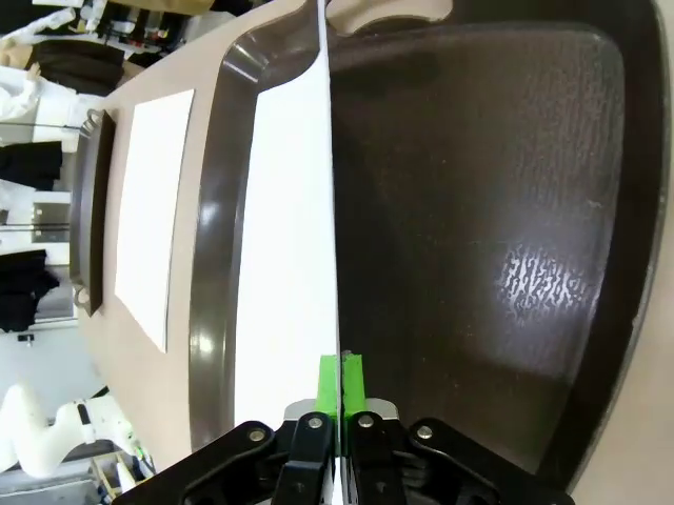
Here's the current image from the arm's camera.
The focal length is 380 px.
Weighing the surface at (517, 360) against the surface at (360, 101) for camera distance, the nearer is the surface at (517, 360).
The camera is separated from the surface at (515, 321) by 14 cm.
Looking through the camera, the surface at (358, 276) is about 20 cm away.
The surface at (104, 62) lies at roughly 166 cm from the camera.
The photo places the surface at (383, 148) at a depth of 19 cm.
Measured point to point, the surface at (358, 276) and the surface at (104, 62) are 229 cm apart.
